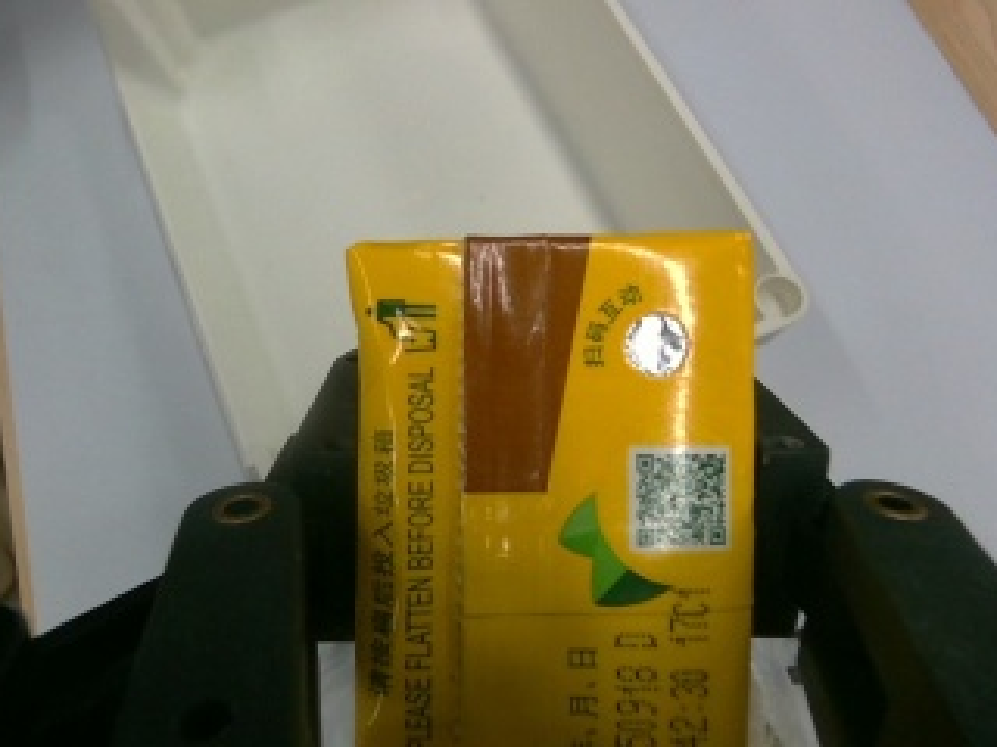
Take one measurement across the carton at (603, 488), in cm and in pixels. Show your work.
True size ≈ 4.4 cm
Edge pixels: (359, 488), (752, 488)
Size in the image = 752 − 359 = 393 px
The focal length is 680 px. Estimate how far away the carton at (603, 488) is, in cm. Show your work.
Distance from the camera = focal length × true size / size in the image = 680 × 4.4 / 393 = 7.6 cm
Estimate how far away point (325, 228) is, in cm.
32.8
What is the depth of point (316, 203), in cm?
33.3
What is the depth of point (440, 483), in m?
0.077
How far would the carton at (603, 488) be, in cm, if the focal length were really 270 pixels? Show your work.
Distance from the camera = focal length × true size / size in the image = 270 × 4.4 / 393 = 3.0 cm
